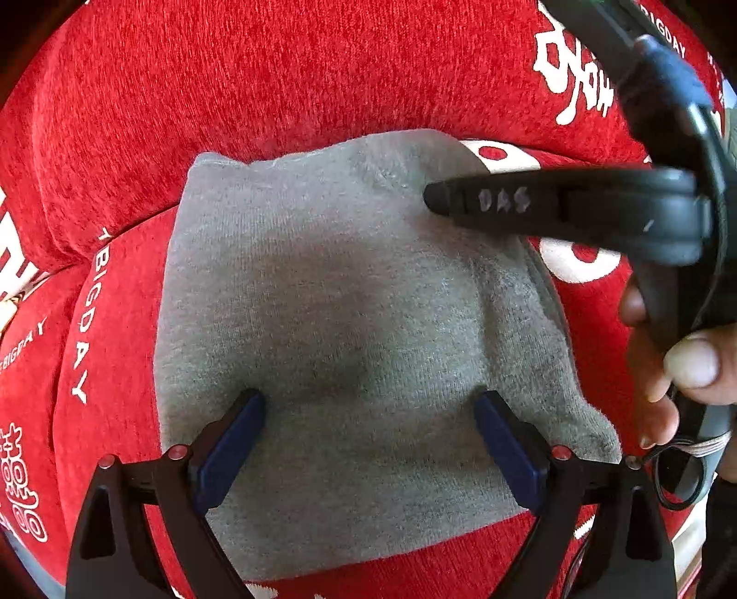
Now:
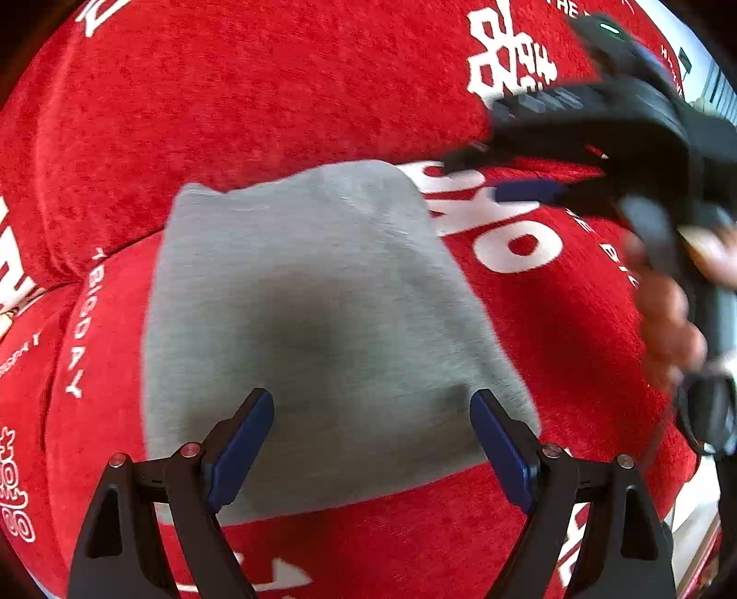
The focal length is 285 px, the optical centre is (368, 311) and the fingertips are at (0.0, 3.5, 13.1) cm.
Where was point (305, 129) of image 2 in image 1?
[347, 93]
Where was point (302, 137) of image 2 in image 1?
[343, 101]
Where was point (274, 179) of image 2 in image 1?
[308, 149]
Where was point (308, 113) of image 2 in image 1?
[352, 74]
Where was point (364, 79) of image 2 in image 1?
[420, 41]
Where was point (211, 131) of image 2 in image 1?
[231, 92]
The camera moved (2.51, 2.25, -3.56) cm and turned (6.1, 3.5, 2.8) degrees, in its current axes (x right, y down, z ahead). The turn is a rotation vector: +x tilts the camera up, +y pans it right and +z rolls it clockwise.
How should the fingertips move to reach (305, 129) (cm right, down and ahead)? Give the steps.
In image 1: (347, 93)
Lens distortion: too large to triangulate
Depth by eye: about 23.1 cm
Right of the camera: about -6.2 cm
Down from the camera: about -17.7 cm
Offset = (right, down, depth) - fingertips = (-6.2, -17.7, 23.1) - (0.0, 3.5, 13.1) = (-6.2, -21.2, 10.0) cm
Between the fingers? no
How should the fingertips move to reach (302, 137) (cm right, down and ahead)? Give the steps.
In image 1: (343, 101)
Lens distortion: too large to triangulate
Depth by eye: about 23.7 cm
Right of the camera: about -6.5 cm
Down from the camera: about -17.2 cm
Offset = (right, down, depth) - fingertips = (-6.5, -17.2, 23.7) - (0.0, 3.5, 13.1) = (-6.5, -20.7, 10.6) cm
Between the fingers? no
